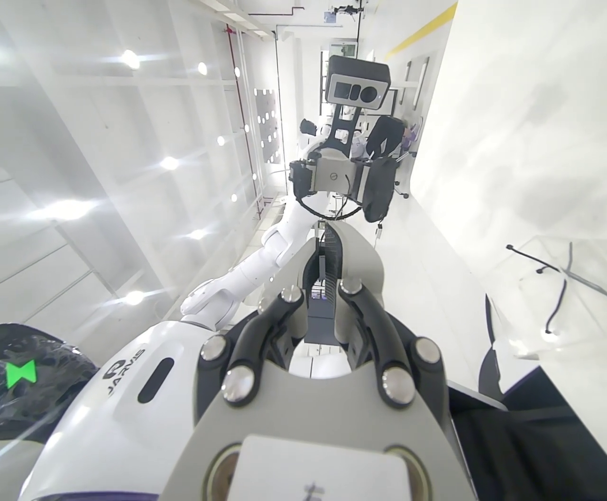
Query: Find the depth of the spot at (186, 398).
Result: 1.2 feet.
Query: the spot at (165, 181) further from lens than the spot at (542, 211)
Return a boolean.
Result: True
Query: Give me the depth of the spot at (88, 79).
Result: 10.9 feet.
Query: Range to the spot at (151, 88)?
Result: 13.6 feet.
Query: the depth at the spot at (563, 294)?
Result: 0.7 feet.
